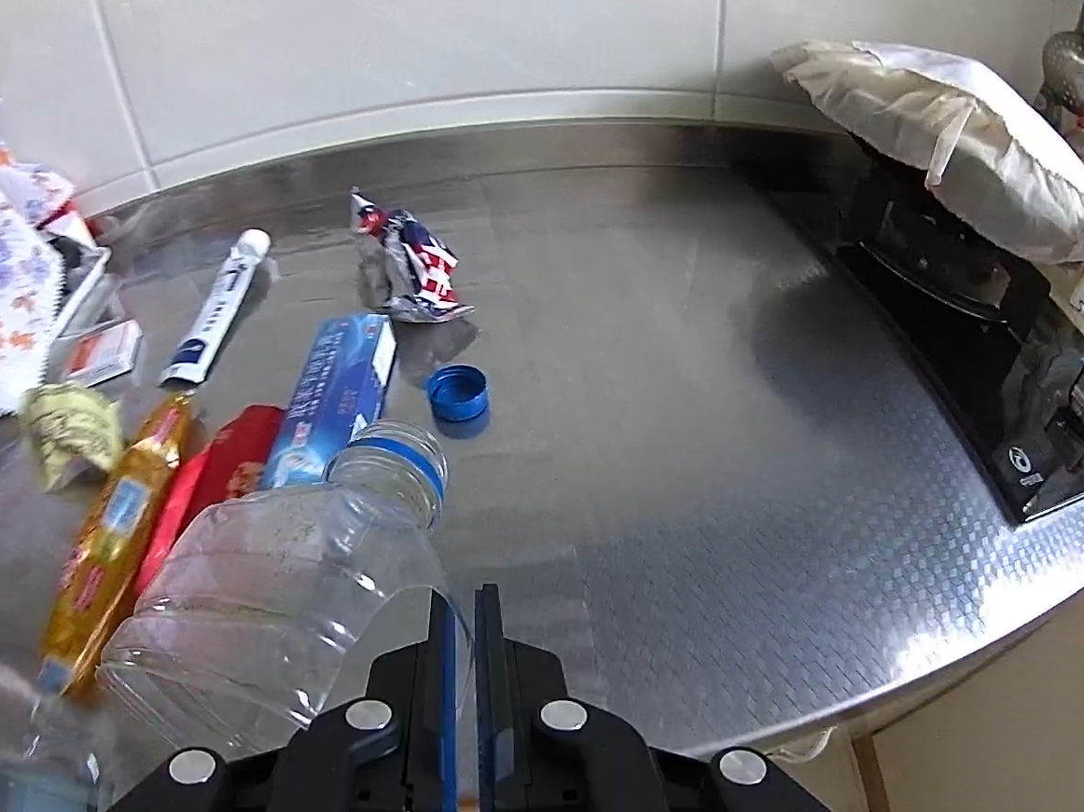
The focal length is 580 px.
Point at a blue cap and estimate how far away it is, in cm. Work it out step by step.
Position in the image: (455, 392)
Endpoints: (429, 399), (486, 386)
Apparent size = sqrt((486 - 429)^2 + (399 - 386)^2) = 58 px
Physical size ≈ 3.2 cm
Distance = focal length * physical size / apparent size = 580 * 3.2 / 58 = 32.0 cm
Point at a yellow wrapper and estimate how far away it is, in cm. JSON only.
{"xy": [92, 602], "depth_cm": 22.6}
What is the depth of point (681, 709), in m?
0.196
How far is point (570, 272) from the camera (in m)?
0.390
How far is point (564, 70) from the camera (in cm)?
44.8
